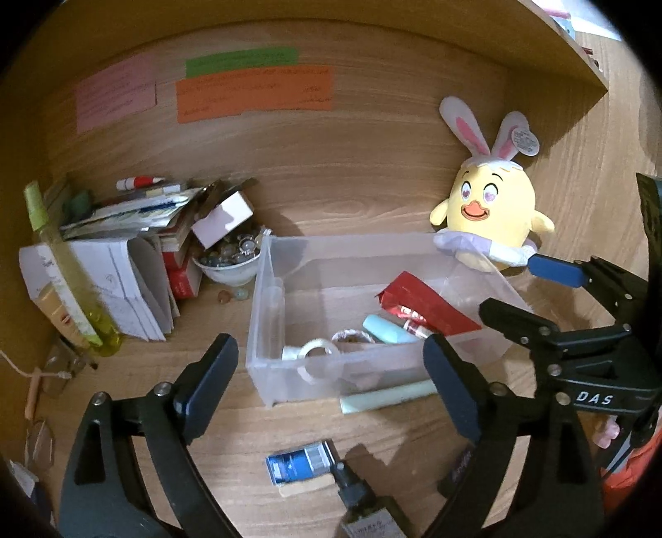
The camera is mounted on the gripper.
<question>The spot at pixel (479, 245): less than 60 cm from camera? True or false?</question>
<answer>true</answer>
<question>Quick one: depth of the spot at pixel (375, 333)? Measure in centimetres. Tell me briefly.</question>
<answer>Depth: 25.5 cm.</answer>
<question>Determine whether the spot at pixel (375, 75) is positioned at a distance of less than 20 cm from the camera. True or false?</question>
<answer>false</answer>
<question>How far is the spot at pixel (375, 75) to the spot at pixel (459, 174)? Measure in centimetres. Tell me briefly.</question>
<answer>~19.8 cm</answer>
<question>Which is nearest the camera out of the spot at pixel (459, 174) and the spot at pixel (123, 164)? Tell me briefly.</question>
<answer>It looks like the spot at pixel (123, 164) is nearer.</answer>
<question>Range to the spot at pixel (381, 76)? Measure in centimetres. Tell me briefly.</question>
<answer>27.4 cm or so.</answer>
